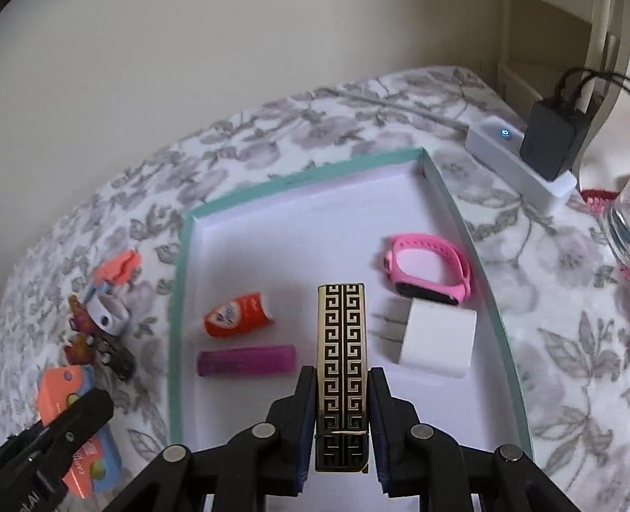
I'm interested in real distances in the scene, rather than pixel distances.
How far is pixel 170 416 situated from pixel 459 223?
0.252 metres

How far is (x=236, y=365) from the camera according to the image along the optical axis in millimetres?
195

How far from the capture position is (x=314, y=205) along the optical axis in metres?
0.264

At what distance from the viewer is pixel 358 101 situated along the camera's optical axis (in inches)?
13.80

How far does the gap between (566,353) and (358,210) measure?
0.664 feet

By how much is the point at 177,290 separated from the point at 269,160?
17.7 cm

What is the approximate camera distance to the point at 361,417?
0.323 feet

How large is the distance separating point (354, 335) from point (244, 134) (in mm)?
347

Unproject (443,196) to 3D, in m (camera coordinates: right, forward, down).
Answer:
(0.100, 0.214, -0.049)

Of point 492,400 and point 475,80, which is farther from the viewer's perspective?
point 475,80

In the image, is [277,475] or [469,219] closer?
[277,475]

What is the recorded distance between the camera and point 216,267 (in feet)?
0.853

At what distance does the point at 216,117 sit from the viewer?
42.5cm

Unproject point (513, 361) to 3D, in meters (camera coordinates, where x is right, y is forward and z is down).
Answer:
(0.112, 0.132, 0.057)

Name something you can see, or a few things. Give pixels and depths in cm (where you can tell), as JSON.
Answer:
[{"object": "power strip", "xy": [517, 164], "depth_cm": 20.7}, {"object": "orange-red bottle", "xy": [237, 320], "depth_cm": 20.4}, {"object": "pink watch band", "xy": [430, 272]}, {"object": "white charger plug", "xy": [434, 338], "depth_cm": 15.4}, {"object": "purple lighter", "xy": [247, 362], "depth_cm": 19.4}, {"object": "black-and-gold patterned stick", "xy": [341, 367], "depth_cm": 10.8}]

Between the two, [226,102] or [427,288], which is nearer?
[427,288]

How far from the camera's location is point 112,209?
0.401m

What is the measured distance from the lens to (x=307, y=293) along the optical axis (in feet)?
0.725
